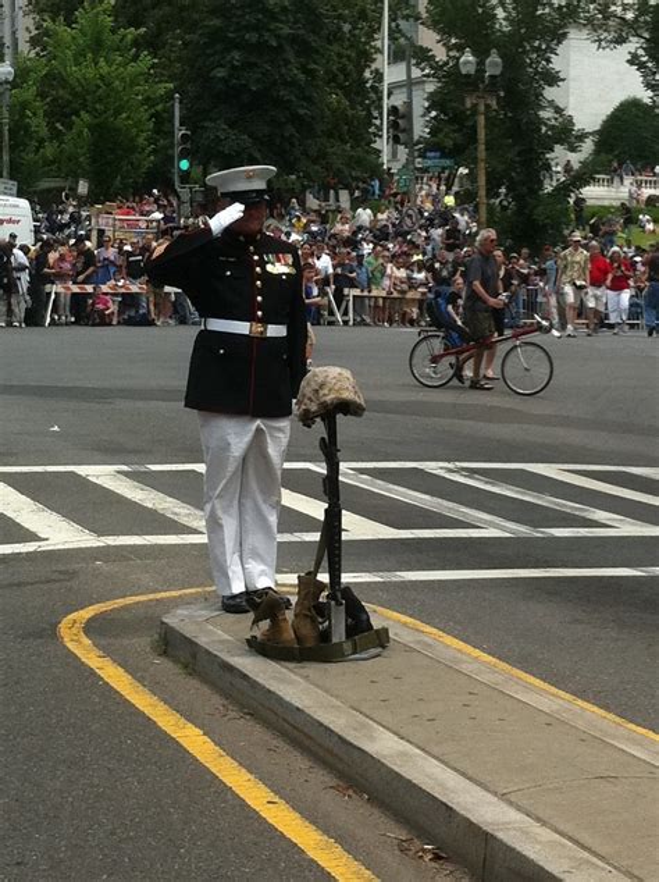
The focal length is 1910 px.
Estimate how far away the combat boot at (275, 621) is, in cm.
779.7
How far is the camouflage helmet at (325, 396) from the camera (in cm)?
784.8
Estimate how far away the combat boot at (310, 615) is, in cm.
780.9
